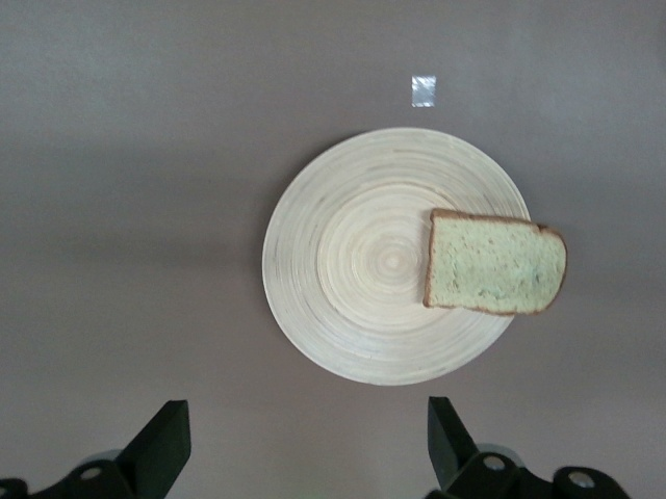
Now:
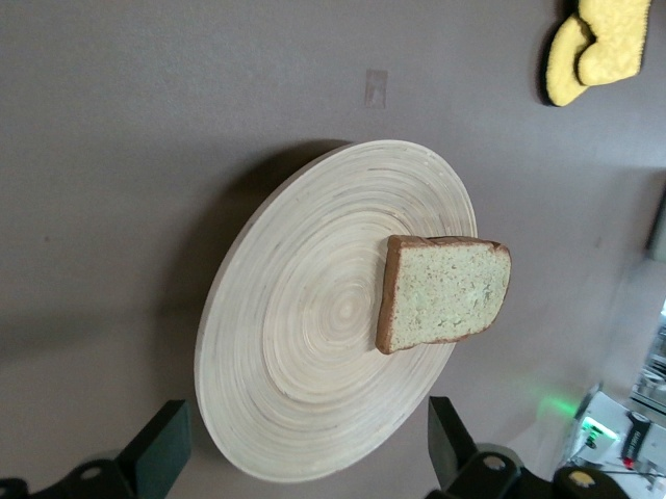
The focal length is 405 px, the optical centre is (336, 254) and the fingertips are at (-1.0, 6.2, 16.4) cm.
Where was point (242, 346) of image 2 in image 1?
[299, 261]
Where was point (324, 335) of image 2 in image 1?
[371, 276]
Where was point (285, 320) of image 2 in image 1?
[336, 254]
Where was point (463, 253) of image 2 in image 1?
[501, 229]
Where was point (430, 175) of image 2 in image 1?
[461, 157]
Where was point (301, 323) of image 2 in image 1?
[350, 261]
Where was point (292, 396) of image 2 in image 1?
[341, 313]
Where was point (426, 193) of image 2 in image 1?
[463, 174]
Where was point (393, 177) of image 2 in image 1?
[423, 158]
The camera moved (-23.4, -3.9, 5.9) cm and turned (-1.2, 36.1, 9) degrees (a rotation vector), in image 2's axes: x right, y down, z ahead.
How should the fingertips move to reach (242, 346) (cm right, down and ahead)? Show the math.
Same point in image 1: (299, 261)
Lens distortion: small
Without the rotation = (299, 261) rotated by (1.2, -36.1, -9) degrees = (-17, 286)
Shift in x = -17 - 242 = -259 px
Pixels from centre = -17 - 336 = -353 px
Depth = (focal length · move right - pixels from centre · move ahead) / shift = (405 · (-23.4) - (-353) · 5.9) / (-259) = (-9477 - (-2082.7)) / (-259) = -7394.3 / (-259) = 28.5 cm
Right of the camera = (x - centre x) · depth / focal length = (242 - 336) · 28.5 / 405 = -6.6 cm
Down from the camera = (y - centre y) · depth / focal length = (346 - 254) · 28.5 / 405 = 6.5 cm
Offset = (right, down, depth) - fingertips = (-6.6, 6.5, 28.5) - (-1.0, 6.2, 16.4) = (-5.6, 0.3, 12.1) cm
Between the fingers? no
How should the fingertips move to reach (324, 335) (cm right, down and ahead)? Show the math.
Same point in image 1: (371, 276)
Lens distortion: small
Without the rotation = (371, 276) rotated by (1.2, -36.1, -9) degrees = (96, 286)
Shift in x = 96 - 324 = -228 px
Pixels from centre = 96 - 336 = -240 px
Depth = (focal length · move right - pixels from centre · move ahead) / shift = (405 · (-23.4) - (-240) · 5.9) / (-228) = (-9477 - (-1416)) / (-228) = -8061 / (-228) = 35.4 cm
Right of the camera = (x - centre x) · depth / focal length = (324 - 336) · 35.4 / 405 = -1.0 cm
Down from the camera = (y - centre y) · depth / focal length = (335 - 254) · 35.4 / 405 = 7.1 cm
Offset = (right, down, depth) - fingertips = (-1.0, 7.1, 35.4) - (-1.0, 6.2, 16.4) = (0.0, 0.9, 19.0) cm
Between the fingers? no
